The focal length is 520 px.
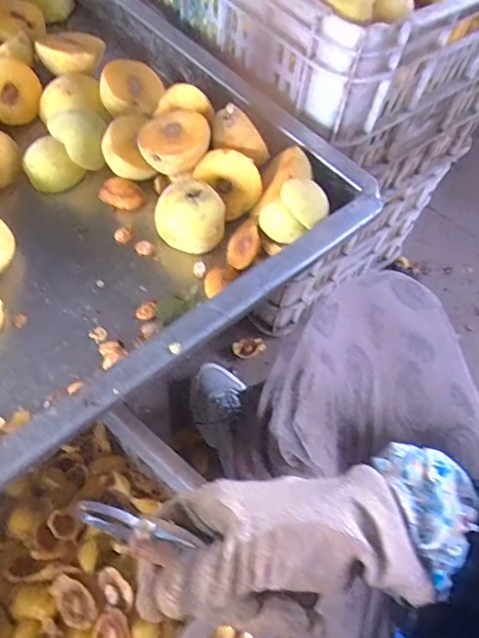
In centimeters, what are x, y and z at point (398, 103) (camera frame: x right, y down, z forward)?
(16.5, -22.5, 54.0)

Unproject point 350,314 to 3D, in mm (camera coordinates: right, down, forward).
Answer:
(79, -4, 379)

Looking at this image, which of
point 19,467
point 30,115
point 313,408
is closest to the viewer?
point 19,467

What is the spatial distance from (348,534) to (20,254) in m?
0.344

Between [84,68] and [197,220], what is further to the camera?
[84,68]

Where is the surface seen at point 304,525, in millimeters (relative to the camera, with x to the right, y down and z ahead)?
(33, 107, 280)

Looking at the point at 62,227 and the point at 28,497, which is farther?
the point at 28,497

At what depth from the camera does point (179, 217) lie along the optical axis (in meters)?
0.440

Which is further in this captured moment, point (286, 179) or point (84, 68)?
point (84, 68)

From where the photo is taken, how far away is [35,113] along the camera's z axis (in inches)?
20.88

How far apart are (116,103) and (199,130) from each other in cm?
11.6

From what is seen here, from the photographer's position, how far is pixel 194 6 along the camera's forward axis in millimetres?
561

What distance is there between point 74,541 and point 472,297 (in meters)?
0.796

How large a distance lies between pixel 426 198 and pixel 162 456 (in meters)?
0.631

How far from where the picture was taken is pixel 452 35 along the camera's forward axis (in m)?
0.513

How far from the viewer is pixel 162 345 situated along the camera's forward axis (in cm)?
36.1

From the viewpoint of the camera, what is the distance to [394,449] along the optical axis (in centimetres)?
33.2

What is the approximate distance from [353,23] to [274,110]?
0.104 m

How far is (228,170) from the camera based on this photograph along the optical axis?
0.467 m

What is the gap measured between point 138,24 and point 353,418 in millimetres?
494

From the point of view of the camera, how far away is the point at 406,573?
29.4 centimetres

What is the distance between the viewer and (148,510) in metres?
0.526

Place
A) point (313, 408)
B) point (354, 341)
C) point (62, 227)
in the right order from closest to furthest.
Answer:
point (354, 341) < point (313, 408) < point (62, 227)
